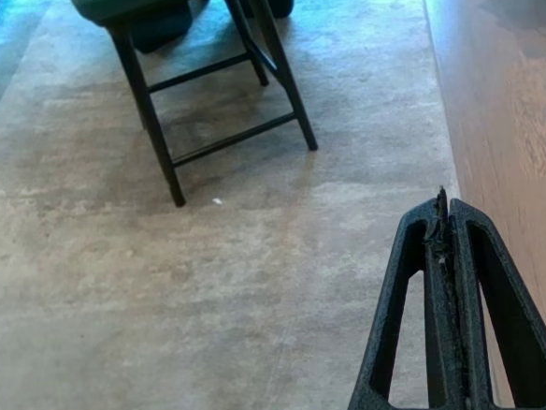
> Can you tell me whether the point at 12,151 or the point at 257,275 is closer to the camera? Reply in plain English.
The point at 257,275 is closer to the camera.
> Can you tell me whether the point at 20,293 or the point at 184,407 is closer to the camera? Reply in plain English.
The point at 184,407 is closer to the camera.
> Can you tell me whether the point at 30,17 or the point at 370,212 is closer to the camera? Reply in plain English.
The point at 370,212 is closer to the camera.
> Tell me how far into the scene the point at 126,221 sits, measured from the camera. Reply in plain English.
The point at 126,221 sits about 1.73 meters away.
> Determine the distance from the point at 184,407 to the point at 30,17. Reply in plain English.
Straight line: 1.90 meters.
> What is the true 3D distance from the point at 20,293 to the point at 257,275? Reply in plain English.
It's about 0.60 meters.
